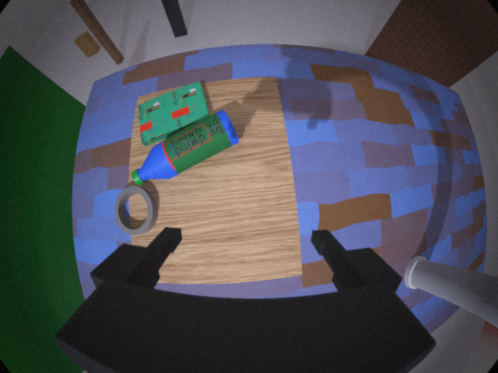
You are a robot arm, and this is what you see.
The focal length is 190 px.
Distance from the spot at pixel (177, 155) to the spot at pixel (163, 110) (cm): 14
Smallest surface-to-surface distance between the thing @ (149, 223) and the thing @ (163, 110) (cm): 9
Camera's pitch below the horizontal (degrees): 82
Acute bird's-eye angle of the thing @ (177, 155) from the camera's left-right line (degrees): 28
